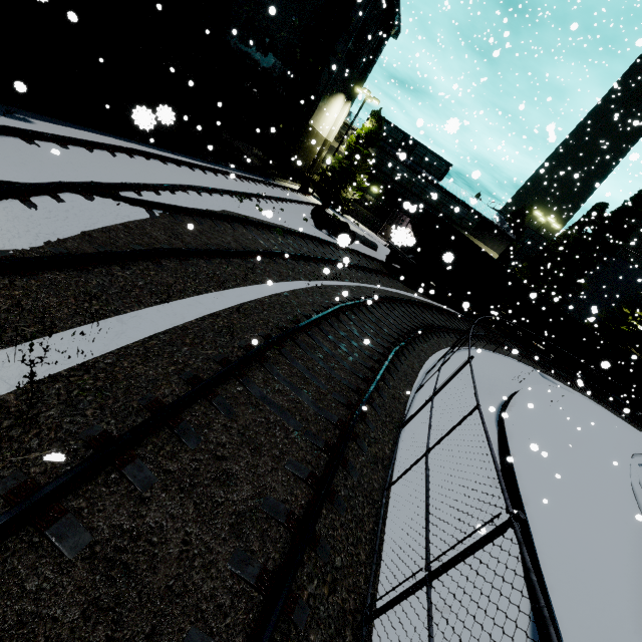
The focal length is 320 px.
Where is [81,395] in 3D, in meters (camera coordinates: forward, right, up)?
(3.55, -2.65, -0.83)

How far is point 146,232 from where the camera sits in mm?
7227

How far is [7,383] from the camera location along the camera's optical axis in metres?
3.31

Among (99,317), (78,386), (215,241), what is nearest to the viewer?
(78,386)

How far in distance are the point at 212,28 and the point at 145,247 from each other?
12.7 meters

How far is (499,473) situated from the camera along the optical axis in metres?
3.03

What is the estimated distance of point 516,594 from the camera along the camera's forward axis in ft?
16.4

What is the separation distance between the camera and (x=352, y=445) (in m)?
5.30

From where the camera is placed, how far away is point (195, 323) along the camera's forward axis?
18.9ft

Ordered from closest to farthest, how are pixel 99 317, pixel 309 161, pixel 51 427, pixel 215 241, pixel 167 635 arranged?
pixel 167 635, pixel 51 427, pixel 99 317, pixel 215 241, pixel 309 161

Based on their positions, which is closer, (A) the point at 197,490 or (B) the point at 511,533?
(A) the point at 197,490

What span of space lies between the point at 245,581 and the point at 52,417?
246 centimetres

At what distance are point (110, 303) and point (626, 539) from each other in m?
13.1

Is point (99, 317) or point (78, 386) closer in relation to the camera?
point (78, 386)

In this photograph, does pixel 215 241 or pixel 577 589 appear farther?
pixel 215 241

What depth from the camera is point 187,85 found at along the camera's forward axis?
46.2 ft

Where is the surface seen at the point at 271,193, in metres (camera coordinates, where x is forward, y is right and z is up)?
(20.05, -3.10, 7.99)

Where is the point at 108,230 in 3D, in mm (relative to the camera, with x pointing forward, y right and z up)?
(6422, -4244, 1816)

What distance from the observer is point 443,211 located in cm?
3450

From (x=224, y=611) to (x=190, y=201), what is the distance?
10.5 metres

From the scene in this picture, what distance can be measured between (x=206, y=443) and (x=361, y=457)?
8.45ft

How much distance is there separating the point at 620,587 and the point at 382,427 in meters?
5.67

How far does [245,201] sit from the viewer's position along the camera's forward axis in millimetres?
14727
